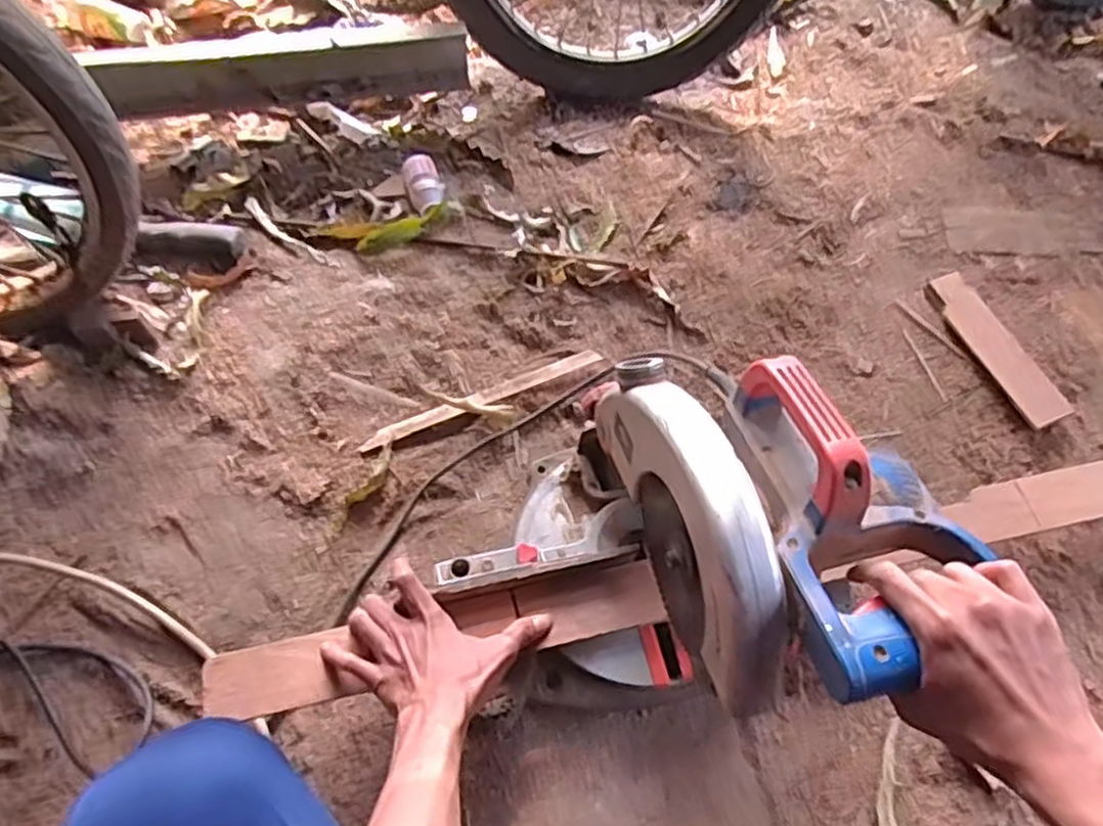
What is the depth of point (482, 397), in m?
0.797
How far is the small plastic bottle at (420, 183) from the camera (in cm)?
91.8
